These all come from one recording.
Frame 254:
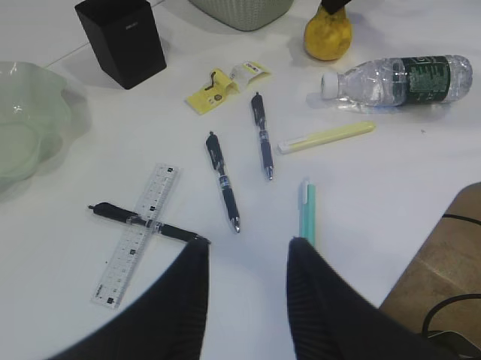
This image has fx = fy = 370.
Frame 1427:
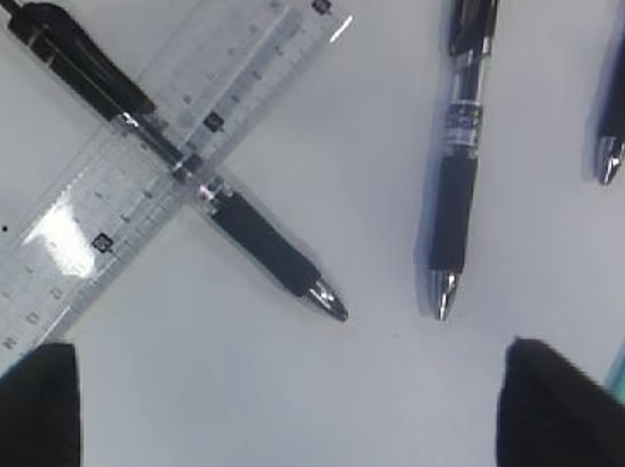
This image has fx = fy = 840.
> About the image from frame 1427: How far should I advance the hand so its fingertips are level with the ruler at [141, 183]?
Approx. 14.1cm.
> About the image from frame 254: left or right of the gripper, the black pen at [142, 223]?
Left.
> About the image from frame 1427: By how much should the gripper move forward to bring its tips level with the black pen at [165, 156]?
Approx. 14.5cm.
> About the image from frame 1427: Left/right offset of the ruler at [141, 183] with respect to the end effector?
Left by 4.5cm.
